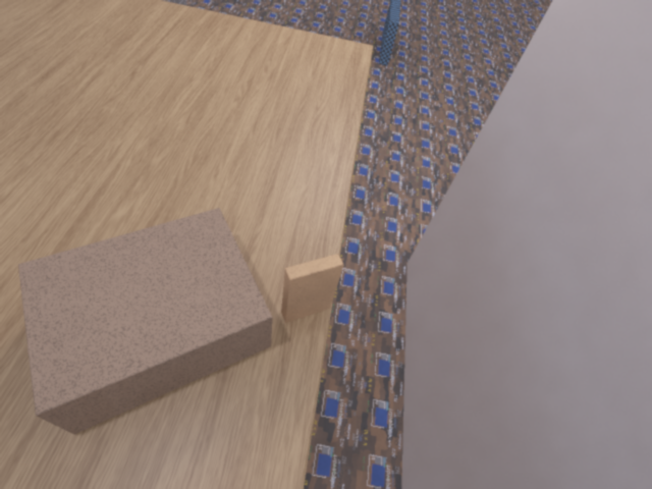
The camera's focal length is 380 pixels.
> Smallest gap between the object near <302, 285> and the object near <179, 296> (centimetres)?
2.6
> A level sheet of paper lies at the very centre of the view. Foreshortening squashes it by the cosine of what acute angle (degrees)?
37
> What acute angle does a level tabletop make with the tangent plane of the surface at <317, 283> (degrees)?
90
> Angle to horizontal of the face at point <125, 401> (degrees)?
90
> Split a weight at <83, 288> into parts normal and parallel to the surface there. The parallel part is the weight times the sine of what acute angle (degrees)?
0
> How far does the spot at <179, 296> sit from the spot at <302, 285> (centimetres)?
11.6
